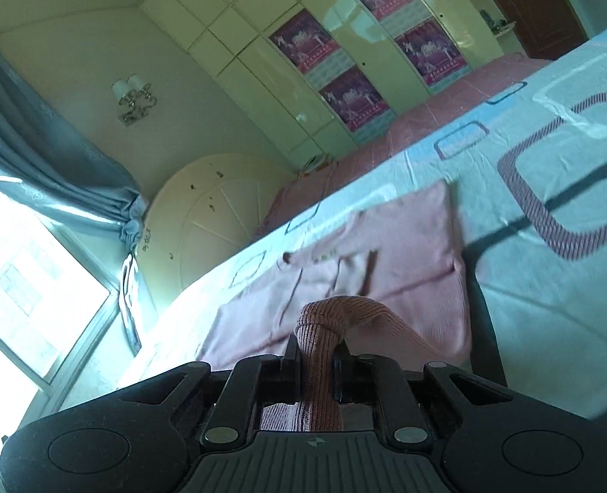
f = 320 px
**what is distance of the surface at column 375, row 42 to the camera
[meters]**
2.068 m

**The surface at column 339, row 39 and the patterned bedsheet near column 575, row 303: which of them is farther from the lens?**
The surface at column 339, row 39

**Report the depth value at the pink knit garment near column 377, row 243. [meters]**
0.456 m

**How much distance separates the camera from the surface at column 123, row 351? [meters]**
1.120 m

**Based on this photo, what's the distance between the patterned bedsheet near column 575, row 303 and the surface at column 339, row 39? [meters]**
2.541 m

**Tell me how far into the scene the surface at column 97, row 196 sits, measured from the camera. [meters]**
1.163 m

